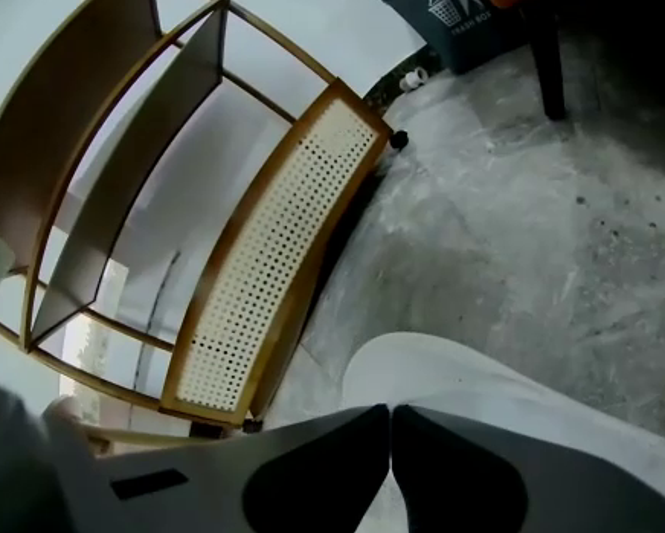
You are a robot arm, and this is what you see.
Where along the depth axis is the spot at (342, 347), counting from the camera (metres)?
Around 0.304 metres
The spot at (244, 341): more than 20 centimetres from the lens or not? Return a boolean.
True
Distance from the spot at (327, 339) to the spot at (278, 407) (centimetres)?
Around 17.4 centimetres
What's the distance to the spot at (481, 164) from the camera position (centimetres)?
Around 25.0 centimetres
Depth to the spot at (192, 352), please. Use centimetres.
Around 34.3 centimetres
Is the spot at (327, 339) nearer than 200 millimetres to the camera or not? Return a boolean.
False
